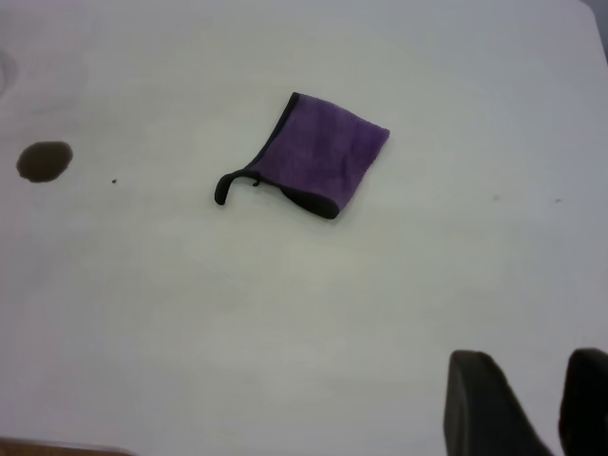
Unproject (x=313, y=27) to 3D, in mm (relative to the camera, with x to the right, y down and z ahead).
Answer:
(17, -238, 671)

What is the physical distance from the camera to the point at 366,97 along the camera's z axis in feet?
2.038

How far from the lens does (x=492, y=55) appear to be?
0.657m

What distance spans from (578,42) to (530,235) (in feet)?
0.912

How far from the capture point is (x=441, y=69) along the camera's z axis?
0.643 metres

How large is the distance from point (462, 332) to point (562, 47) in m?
0.381

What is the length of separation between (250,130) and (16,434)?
0.342 metres

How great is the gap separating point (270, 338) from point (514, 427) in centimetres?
40.2

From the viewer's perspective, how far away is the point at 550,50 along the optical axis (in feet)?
2.176

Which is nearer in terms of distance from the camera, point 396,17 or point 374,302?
point 374,302

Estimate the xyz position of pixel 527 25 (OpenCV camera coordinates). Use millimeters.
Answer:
(268, -244, 683)

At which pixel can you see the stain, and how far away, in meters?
(44, 161), 0.568 meters

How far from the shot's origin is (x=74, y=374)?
1.535ft

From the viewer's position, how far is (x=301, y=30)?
2.191 ft

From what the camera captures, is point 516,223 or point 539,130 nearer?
point 516,223

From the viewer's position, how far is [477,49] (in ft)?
2.166

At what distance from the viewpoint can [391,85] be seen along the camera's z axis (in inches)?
24.80

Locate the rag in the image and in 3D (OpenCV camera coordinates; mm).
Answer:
(319,158), at (21, -74, 574)
